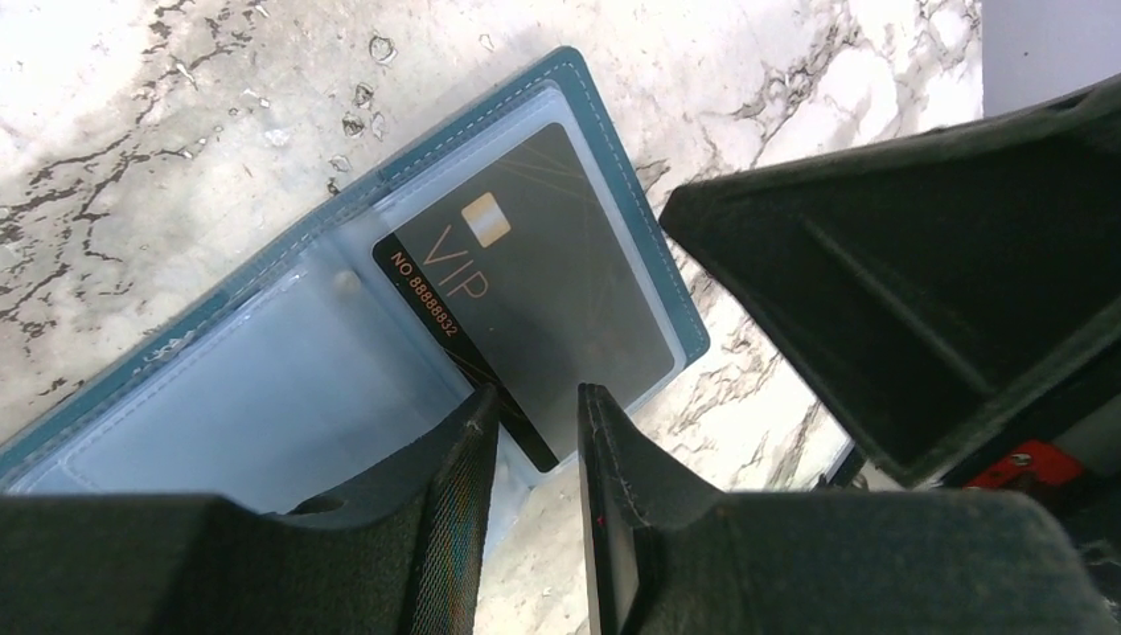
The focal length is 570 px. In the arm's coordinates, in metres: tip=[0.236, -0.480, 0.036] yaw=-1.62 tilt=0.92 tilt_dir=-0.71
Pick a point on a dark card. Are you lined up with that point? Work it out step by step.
Dark card: pixel (504, 263)
Spot straight below the gripper: (525, 390)
Error right in the image ~ -0.007 m
Error up in the image ~ 0.035 m
Image right, in the arm's axes = (cos(yaw), sin(yaw)) = (cos(-1.62), sin(-1.62)) = (-0.049, -0.999)
Image up, in the arm's axes = (-sin(yaw), cos(yaw)) = (0.999, -0.049)
Move = error right * image right + error up * image up = -0.007 * (-0.049, -0.999) + 0.035 * (0.999, -0.049) = (0.035, 0.005) m
Goal = tip + move = (0.236, -0.480) + (0.035, 0.005) = (0.271, -0.475) m
Distance to move = sqrt(0.035**2 + 0.005**2) = 0.035 m
Lined up (within 0.02 m)? 0.035 >= 0.02, so no
